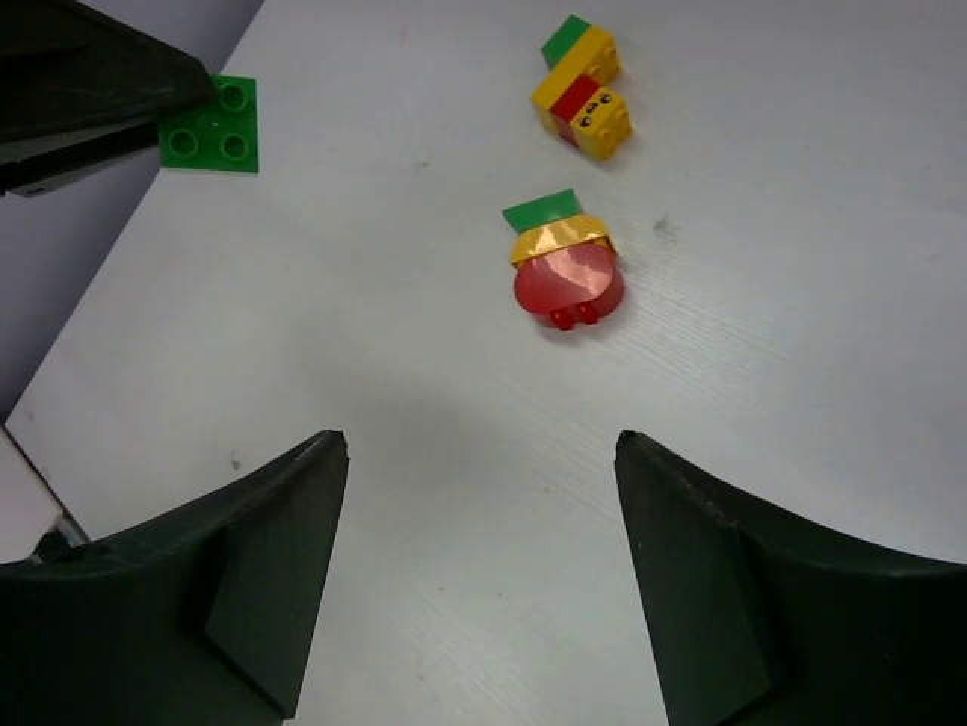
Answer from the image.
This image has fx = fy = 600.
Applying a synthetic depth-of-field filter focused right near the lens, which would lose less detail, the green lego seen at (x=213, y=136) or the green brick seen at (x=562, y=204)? The green lego.
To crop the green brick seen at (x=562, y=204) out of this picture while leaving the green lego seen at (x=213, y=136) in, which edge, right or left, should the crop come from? Right.
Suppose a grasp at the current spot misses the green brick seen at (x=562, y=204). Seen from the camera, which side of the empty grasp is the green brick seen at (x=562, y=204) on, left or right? Right.
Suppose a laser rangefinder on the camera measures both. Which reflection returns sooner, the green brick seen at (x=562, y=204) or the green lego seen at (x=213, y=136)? The green lego.
